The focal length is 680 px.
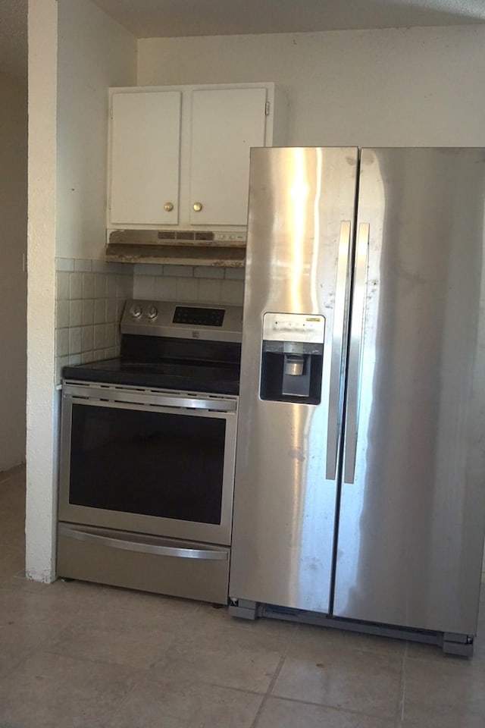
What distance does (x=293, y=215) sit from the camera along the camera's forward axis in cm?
243

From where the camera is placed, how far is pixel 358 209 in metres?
2.37

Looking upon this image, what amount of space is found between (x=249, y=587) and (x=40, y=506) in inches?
37.7

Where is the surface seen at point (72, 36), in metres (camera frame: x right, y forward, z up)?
(-0.68, 2.74, 1.32)

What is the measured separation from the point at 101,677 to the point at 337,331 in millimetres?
1406

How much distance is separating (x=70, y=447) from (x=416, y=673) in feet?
5.19

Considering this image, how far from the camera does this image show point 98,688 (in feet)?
7.12

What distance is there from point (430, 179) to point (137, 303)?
1.58 m

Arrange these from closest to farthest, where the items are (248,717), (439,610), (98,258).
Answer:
1. (248,717)
2. (439,610)
3. (98,258)

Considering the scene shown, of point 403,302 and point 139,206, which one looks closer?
point 403,302

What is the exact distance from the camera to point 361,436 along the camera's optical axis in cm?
244

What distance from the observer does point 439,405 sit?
2.38 meters

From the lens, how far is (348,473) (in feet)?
8.07

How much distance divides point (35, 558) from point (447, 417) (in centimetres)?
180

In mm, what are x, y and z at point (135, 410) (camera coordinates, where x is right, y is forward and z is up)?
(-433, 2750, -188)

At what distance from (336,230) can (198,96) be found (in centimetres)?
104

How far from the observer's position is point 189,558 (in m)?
2.72

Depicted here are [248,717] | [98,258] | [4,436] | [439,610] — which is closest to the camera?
[248,717]

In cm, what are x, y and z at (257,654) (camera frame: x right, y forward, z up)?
(5, 242, -103)

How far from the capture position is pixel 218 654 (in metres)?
2.41

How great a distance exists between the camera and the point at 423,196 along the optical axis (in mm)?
2314

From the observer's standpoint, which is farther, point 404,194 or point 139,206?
point 139,206

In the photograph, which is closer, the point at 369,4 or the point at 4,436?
the point at 369,4
